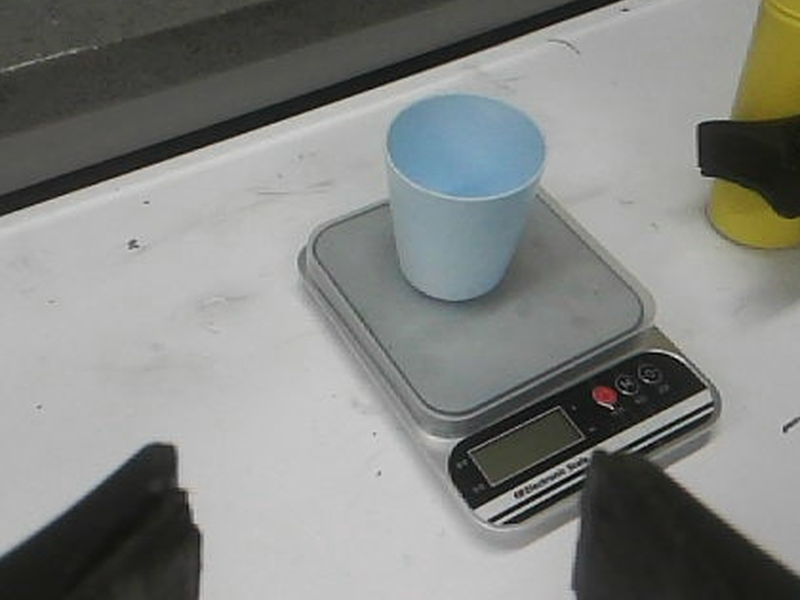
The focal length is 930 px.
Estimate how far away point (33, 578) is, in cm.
8.3
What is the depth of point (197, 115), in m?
0.590
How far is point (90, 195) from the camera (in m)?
0.568
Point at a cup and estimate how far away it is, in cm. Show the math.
Pixel: (465, 155)
Edge pixels: (466, 94), (466, 300)
Span in the image = 300 - 94 = 206 px
Real span ~ 10.0 cm
Distance from the camera = focal length * real span / span in the image = 930 * 10.0 / 206 = 45.1 cm
